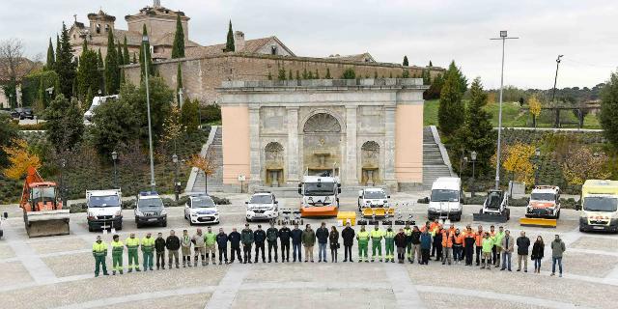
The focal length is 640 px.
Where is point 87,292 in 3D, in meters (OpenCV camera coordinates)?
(-6.35, 3.94, 18.39)

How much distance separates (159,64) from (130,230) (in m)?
46.8

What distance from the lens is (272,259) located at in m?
22.3

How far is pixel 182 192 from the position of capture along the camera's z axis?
43.1m

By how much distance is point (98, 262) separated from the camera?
65.9ft

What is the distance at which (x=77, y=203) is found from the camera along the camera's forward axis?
39.6 m

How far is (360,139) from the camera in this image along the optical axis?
42219 millimetres

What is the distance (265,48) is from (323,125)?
38.4 meters

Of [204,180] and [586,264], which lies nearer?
[586,264]

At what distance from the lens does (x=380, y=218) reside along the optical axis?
1224 inches

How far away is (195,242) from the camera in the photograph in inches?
835

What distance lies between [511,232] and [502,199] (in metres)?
3.23

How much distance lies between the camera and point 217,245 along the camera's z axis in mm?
22672

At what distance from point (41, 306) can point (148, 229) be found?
12.1 meters

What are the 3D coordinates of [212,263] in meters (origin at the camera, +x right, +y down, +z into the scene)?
(-3.22, 3.65, 21.53)

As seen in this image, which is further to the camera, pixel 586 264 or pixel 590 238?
pixel 590 238

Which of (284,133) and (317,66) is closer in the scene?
(284,133)

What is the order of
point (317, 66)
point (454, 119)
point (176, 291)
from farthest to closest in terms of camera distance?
point (317, 66), point (454, 119), point (176, 291)

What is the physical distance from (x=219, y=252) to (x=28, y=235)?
11325 millimetres

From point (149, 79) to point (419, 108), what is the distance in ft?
73.2

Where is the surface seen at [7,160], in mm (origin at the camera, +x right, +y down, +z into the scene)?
(-21286, 443, 45250)

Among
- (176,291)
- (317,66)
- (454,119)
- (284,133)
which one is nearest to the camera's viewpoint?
(176,291)

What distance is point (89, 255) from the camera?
23438 millimetres
